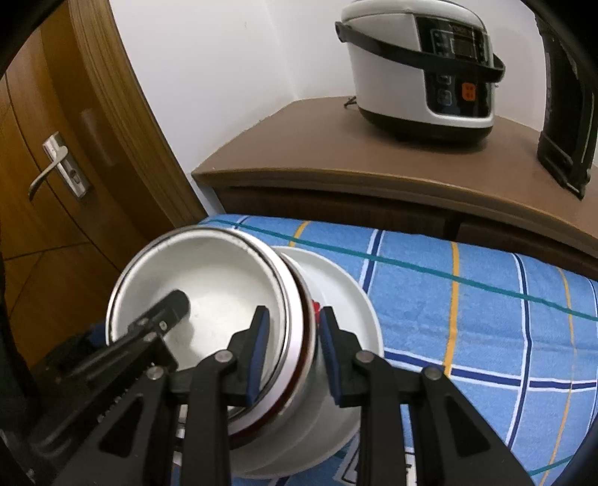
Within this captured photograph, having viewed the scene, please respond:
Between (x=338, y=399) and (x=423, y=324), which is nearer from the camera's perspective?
(x=338, y=399)

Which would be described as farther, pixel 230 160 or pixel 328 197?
pixel 230 160

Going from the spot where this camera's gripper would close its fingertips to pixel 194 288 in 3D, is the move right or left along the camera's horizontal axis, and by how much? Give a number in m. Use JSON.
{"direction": "left", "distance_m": 0.069}

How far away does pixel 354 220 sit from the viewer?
264 mm

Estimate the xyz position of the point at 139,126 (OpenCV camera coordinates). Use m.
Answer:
(-0.206, -0.174, 0.221)

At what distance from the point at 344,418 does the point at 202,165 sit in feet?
1.264

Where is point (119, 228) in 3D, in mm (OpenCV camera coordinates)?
(-385, -61, 404)

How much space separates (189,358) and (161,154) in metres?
0.278

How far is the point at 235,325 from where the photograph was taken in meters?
0.145

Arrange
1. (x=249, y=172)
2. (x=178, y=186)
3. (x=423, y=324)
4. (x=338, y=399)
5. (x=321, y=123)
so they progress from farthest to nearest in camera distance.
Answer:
(x=321, y=123), (x=178, y=186), (x=249, y=172), (x=423, y=324), (x=338, y=399)

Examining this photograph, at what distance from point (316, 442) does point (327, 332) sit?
0.287 feet

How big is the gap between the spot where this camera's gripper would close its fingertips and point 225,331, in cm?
5.1

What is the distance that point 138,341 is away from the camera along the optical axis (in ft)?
0.266

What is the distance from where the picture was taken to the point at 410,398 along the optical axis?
0.065 metres

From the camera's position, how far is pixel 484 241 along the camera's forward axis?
0.187 meters

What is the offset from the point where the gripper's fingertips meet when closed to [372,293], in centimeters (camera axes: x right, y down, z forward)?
(6.4, -0.6, 4.6)

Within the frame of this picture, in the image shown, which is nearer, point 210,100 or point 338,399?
point 338,399

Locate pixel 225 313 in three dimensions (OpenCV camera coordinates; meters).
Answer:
(-0.045, 0.040, 0.149)

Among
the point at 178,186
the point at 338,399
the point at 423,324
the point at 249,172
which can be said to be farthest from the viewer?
the point at 178,186

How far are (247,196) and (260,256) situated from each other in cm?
22.9

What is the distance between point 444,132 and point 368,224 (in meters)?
0.149

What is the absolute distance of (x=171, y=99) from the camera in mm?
248

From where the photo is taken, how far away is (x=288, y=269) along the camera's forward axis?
0.379 ft

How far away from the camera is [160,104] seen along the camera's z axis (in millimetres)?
236

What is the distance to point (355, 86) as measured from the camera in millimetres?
247

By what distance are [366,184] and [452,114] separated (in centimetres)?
13.7

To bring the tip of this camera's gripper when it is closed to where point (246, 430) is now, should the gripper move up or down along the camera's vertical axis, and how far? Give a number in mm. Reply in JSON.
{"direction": "down", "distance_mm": 31}
